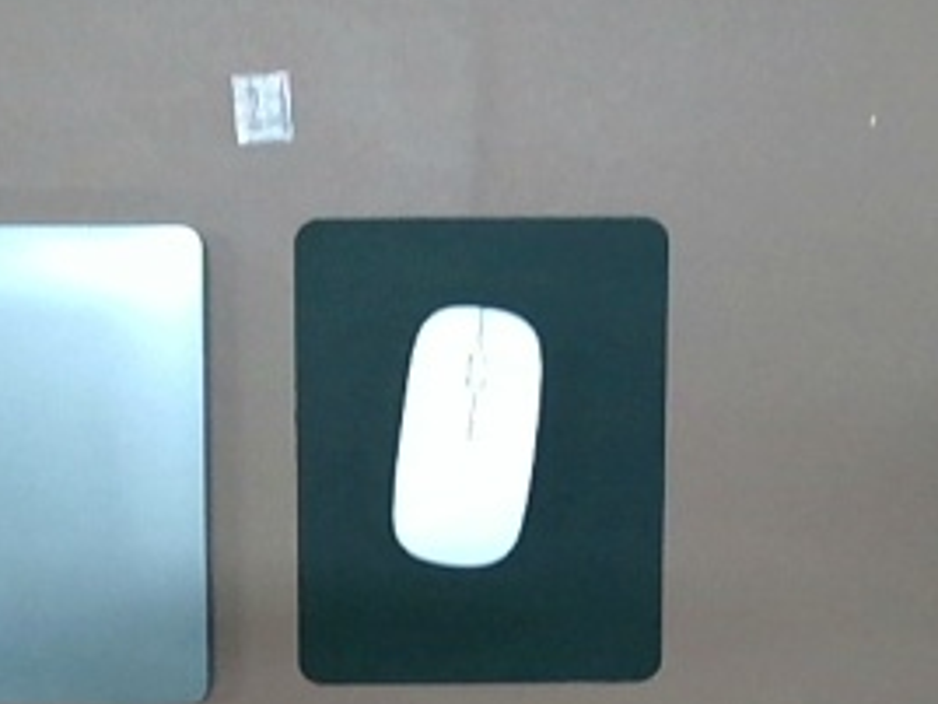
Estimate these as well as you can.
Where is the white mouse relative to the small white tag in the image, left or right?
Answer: right
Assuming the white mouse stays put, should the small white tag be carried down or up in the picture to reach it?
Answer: down
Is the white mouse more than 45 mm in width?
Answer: Yes.
